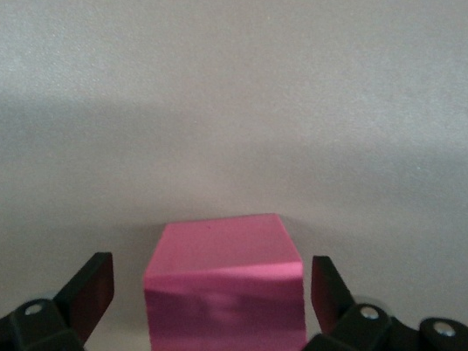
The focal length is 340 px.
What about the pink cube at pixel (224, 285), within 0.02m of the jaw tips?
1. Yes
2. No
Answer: 2
